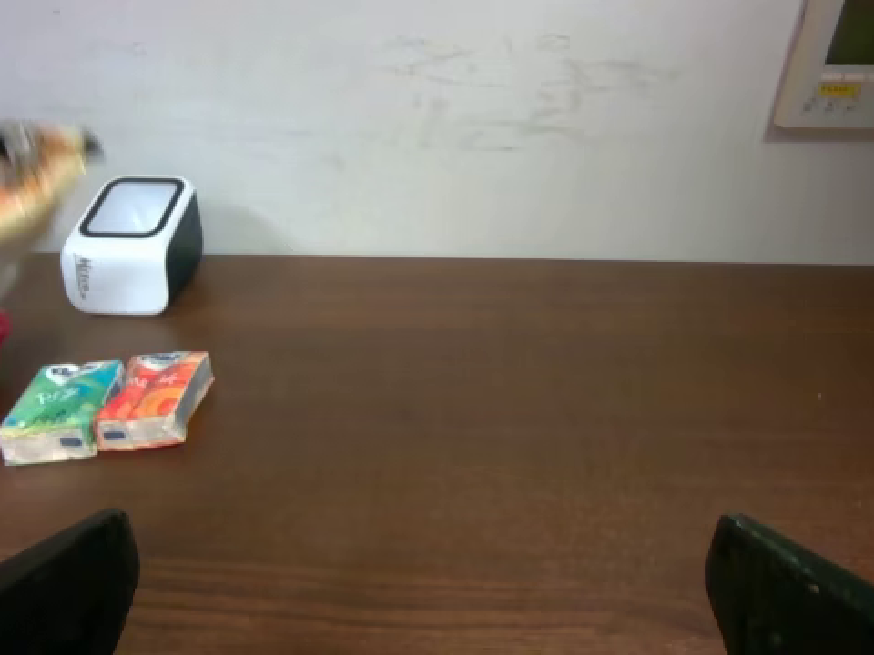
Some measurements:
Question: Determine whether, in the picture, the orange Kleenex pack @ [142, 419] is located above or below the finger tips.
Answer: The orange Kleenex pack @ [142, 419] appears above the finger tips in the picture.

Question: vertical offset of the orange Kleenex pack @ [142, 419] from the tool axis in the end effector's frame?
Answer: It's 12.5 cm down in the gripper's frame.

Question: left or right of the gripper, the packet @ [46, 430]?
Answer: Pretty sure it's left.

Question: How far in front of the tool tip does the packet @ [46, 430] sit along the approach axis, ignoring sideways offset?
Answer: I'd say 21.1 cm.

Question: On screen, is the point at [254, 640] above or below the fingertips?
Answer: In the camera image, the point at [254, 640] is below the fingertips.

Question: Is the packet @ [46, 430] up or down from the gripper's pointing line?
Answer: The gripper should go down.

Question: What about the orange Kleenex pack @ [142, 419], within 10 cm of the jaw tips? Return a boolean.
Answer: False

